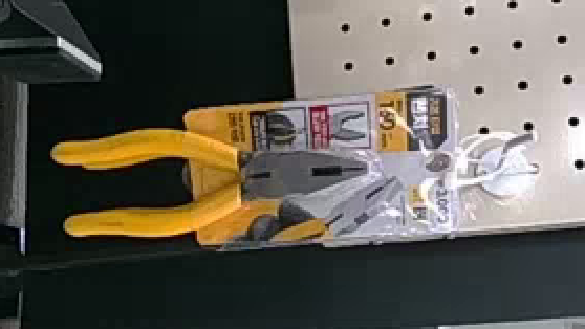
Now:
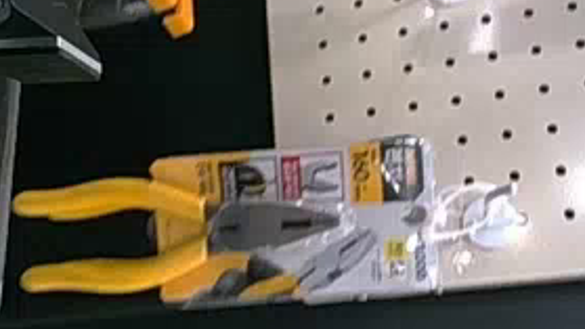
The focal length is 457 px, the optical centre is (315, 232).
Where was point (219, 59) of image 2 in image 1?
[233, 5]
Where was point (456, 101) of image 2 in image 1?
[474, 51]
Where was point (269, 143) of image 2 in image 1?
[288, 94]
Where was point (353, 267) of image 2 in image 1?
[378, 212]
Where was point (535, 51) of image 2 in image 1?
[555, 0]
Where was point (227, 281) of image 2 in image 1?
[259, 227]
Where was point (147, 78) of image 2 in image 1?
[160, 24]
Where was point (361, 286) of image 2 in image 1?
[386, 230]
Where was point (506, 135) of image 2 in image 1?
[522, 85]
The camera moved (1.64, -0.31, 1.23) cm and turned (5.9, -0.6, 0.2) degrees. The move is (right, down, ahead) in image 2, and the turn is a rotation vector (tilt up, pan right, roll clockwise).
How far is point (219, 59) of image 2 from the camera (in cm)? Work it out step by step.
Match in image 1: (233, 5)
Lens distortion: small
Without the rotation = (233, 5) rotated by (-5.9, 0.6, -0.2) degrees = (241, 62)
Parallax in x = 241 - 219 = 22 px
Pixels from centre = 241 - 315 = -74 px
Depth = (focal length * move right - pixels from centre * move ahead) / parallax = (457 * 1.64 - (-74) * 1.23) / 22 = (749.48 - (-91.02)) / 22 = 840.5 / 22 = 38.2 cm
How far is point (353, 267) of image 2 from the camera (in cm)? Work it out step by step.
Match in image 1: (378, 212)
Lens distortion: small
Without the rotation = (378, 212) rotated by (-5.9, 0.6, -0.2) degrees = (383, 259)
Parallax in x = 383 - 353 = 30 px
Pixels from centre = 383 - 315 = 68 px
Depth = (focal length * move right - pixels from centre * move ahead) / parallax = (457 * 1.64 - 68 * 1.23) / 30 = (749.48 - 83.64) / 30 = 665.84 / 30 = 22.2 cm
